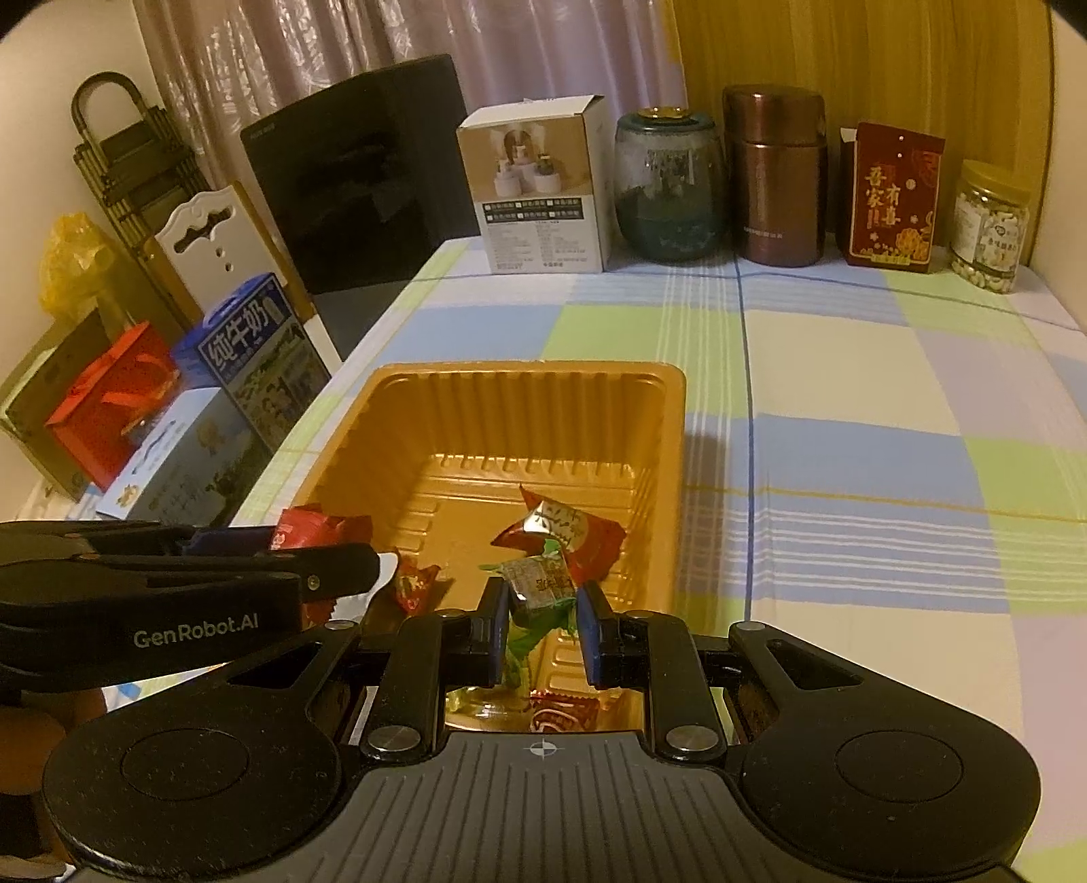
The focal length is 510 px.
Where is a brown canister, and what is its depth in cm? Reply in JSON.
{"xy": [775, 127], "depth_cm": 37.3}
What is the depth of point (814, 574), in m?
0.254
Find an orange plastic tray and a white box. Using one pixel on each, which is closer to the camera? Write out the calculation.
Orange plastic tray: at (432, 455), depth: about 37.0 cm
White box: at (537, 160), depth: about 43.5 cm
Compare the depths: 37.0 < 43.5
Answer: orange plastic tray
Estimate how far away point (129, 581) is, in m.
0.084
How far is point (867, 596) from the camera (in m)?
0.235
